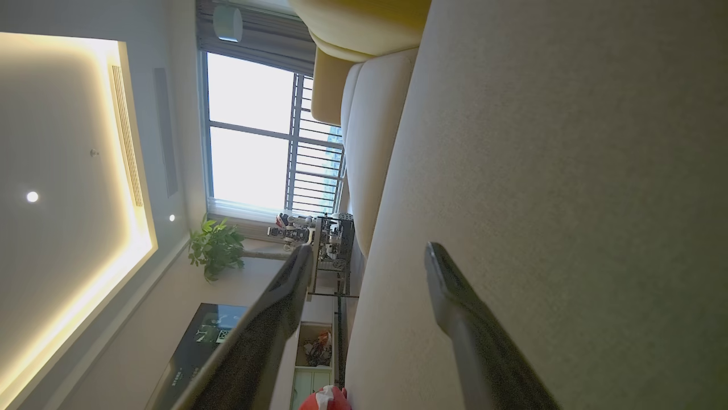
(1) Depth to the spot at <180, 164>, please. I need it in millimetres. Digits only.
Solution: 3993
(2) Depth to the spot at <433, 356>, please. I need it in millimetres. Digits only.
Solution: 226
(3) Depth to the spot at <559, 270>, please. I need it in millimetres. Digits only.
Solution: 129
